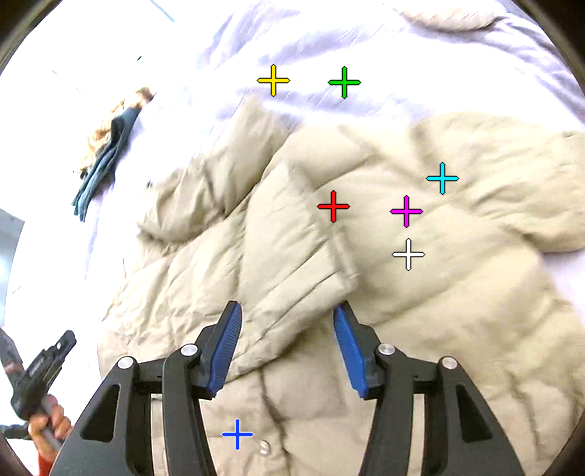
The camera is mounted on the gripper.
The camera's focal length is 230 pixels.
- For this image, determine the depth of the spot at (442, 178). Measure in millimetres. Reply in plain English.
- Along the camera's viewing axis, the spot at (442, 178) is 144 millimetres out.
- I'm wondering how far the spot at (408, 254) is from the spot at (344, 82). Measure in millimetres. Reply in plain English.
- The Euclidean distance from the spot at (344, 82) to the spot at (408, 254) measures 272 millimetres.
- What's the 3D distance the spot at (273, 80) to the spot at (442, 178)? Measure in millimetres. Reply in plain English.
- Taking depth into account, the spot at (273, 80) and the spot at (442, 178) are 321 millimetres apart.
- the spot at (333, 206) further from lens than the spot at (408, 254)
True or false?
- true
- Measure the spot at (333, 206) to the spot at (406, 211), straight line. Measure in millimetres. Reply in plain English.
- The estimated distance from the spot at (406, 211) to the spot at (333, 206) is 60 millimetres.
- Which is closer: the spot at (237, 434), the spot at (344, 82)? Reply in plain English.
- In this photo, of the spot at (237, 434) and the spot at (344, 82), the one closer to the camera is the spot at (237, 434).
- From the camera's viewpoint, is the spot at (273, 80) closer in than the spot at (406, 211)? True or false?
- false
